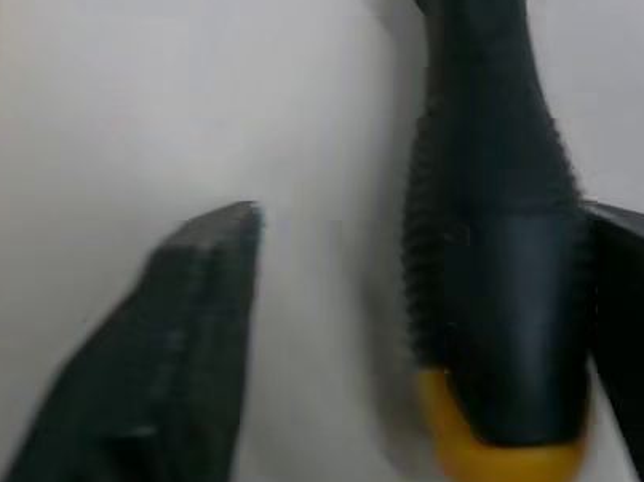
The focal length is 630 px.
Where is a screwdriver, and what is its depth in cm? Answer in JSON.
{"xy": [497, 238], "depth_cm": 8.1}
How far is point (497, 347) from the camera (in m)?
0.077
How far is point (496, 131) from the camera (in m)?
0.089
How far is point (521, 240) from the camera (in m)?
0.081
